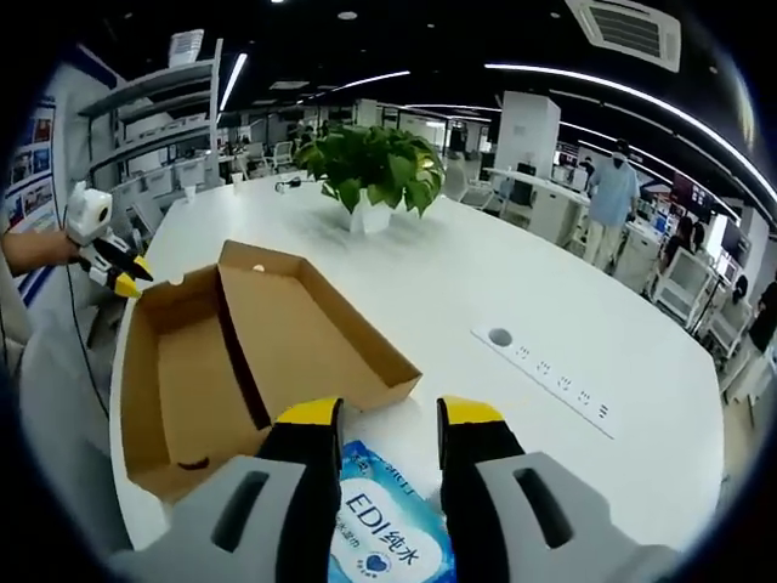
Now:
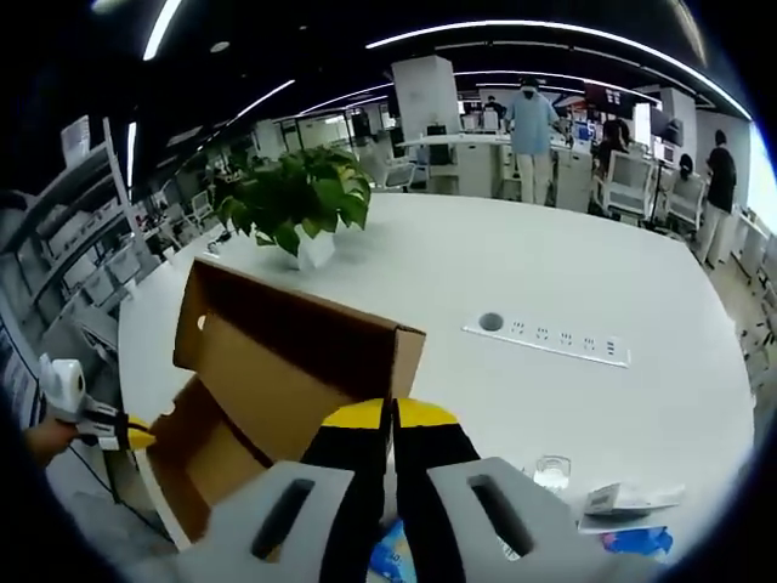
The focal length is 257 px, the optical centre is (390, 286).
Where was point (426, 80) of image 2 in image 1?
[532, 119]
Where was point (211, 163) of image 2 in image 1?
[306, 120]
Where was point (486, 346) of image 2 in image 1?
[487, 355]
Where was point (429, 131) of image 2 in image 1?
[519, 168]
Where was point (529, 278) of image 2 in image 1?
[553, 318]
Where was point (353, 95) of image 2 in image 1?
[460, 108]
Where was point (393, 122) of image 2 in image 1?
[489, 146]
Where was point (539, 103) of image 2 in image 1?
[626, 175]
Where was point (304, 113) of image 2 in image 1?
[408, 107]
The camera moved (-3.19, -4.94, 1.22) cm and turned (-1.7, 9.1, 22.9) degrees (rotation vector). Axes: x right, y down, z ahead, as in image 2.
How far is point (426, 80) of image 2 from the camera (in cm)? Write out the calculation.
In image 1: (532, 119)
Lens distortion: too large to triangulate
Depth by eye ≈ 403.4 cm
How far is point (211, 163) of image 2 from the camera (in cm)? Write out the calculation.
In image 1: (306, 120)
Lens distortion: too large to triangulate
Depth by eye ≈ 446.1 cm
